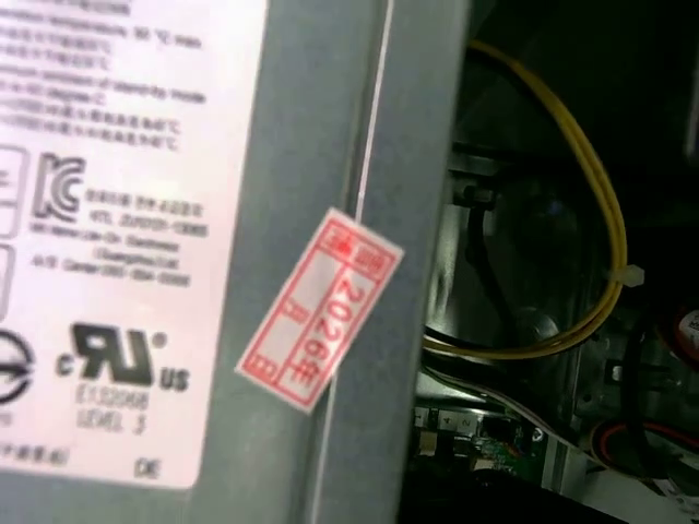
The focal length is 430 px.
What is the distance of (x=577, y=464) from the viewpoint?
0.186 meters

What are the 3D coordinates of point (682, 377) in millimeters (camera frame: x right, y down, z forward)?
(147, 49, 188)

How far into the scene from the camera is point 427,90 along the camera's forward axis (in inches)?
1.39

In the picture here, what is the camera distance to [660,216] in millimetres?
164

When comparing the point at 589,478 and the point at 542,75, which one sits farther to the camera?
the point at 589,478

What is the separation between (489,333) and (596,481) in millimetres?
86

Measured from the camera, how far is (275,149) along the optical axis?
35 mm

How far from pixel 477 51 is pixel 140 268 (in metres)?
0.095

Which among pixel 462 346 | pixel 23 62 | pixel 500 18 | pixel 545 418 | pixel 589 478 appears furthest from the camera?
pixel 589 478

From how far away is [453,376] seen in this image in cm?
17.6

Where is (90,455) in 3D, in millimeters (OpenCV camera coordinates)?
(-20, 15, 34)

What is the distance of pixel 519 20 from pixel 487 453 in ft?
0.520

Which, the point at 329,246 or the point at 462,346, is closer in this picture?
the point at 329,246

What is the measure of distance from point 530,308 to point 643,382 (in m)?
0.058

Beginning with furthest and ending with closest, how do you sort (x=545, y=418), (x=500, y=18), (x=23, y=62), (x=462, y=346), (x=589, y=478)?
1. (x=589, y=478)
2. (x=545, y=418)
3. (x=462, y=346)
4. (x=500, y=18)
5. (x=23, y=62)

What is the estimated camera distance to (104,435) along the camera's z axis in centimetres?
3.4

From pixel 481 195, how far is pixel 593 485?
14.2cm

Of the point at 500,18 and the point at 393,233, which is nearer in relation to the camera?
the point at 393,233

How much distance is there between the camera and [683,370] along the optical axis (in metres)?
0.188

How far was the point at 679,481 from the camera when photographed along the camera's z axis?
0.113m

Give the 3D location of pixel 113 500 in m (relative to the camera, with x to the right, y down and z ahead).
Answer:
(-0.019, 0.018, 0.034)

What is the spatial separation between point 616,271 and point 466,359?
88mm

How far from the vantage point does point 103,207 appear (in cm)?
3.4
